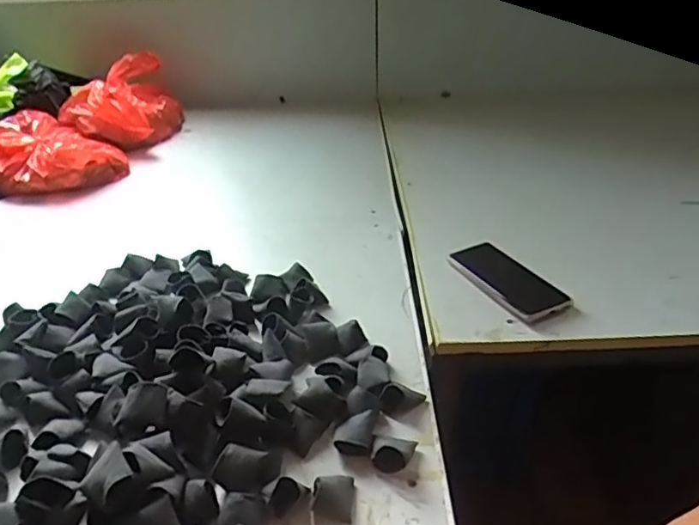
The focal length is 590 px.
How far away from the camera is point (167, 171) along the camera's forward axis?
3.506 ft

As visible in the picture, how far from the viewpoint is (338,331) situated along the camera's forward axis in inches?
26.61

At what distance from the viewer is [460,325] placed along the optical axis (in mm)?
686

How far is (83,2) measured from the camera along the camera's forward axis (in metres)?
1.334

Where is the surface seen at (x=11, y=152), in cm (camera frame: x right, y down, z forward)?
(-58.3, -19.0, 102.3)

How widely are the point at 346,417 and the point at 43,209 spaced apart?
0.662 m

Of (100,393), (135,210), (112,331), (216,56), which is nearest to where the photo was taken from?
(100,393)

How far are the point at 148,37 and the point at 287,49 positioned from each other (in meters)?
0.409

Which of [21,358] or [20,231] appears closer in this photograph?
[21,358]

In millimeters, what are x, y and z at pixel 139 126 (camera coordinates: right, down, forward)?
(-404, -261, 1140)

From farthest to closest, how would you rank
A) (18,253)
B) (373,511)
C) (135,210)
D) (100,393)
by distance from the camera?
(135,210)
(18,253)
(100,393)
(373,511)

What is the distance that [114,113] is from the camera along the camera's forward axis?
1.113 metres

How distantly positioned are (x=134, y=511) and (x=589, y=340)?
496 millimetres

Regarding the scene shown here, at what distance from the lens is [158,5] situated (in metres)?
1.291

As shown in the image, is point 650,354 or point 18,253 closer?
point 650,354

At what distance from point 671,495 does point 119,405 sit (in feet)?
2.718

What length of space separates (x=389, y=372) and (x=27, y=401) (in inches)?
14.48

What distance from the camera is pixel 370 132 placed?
1156 mm

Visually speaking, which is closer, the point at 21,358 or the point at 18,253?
the point at 21,358

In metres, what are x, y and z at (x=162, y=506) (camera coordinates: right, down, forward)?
(-0.149, 0.194, 0.472)

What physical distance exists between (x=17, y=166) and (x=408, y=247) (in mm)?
685

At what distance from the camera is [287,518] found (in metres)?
0.502

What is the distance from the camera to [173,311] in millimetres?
664
